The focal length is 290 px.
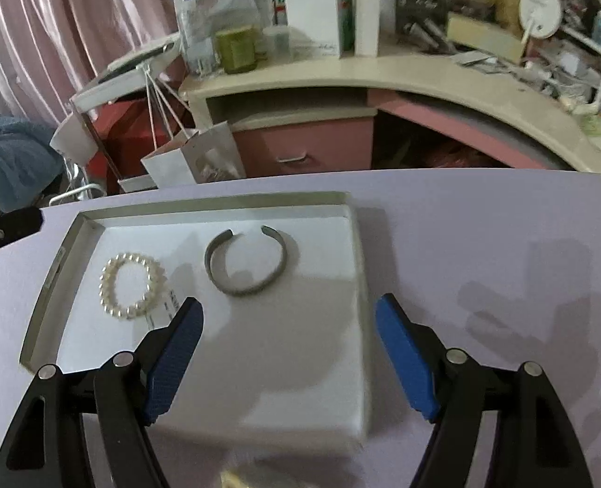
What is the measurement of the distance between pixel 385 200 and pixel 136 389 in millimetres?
244

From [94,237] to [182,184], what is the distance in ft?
0.979

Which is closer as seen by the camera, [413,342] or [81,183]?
[413,342]

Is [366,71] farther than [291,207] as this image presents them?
Yes

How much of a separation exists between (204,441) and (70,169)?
2.727 ft

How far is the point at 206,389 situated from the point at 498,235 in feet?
0.896

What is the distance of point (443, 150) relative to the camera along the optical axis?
782mm

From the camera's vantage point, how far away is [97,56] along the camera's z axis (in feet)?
1.968

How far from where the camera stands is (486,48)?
0.494 m

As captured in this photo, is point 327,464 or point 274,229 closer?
point 327,464

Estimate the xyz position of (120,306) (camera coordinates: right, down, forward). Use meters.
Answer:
(-0.157, 0.058, 0.214)

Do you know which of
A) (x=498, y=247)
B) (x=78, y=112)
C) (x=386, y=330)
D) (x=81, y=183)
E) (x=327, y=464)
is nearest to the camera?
(x=386, y=330)

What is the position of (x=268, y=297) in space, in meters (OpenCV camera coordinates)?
(-0.023, 0.040, 0.213)

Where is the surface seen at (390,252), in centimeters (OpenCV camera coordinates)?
(7.3, 0.7, 22.7)

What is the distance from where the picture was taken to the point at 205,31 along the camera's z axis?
429mm

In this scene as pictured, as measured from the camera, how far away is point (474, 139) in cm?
44.2

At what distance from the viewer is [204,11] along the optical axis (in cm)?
40.8

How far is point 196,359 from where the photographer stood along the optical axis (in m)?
0.188

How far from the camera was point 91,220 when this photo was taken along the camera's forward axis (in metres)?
0.268

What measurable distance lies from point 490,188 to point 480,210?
0.130 feet

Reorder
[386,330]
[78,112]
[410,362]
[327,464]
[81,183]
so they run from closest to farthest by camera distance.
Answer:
[410,362], [386,330], [327,464], [78,112], [81,183]

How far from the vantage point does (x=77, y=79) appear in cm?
62.2

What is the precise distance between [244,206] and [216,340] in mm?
117
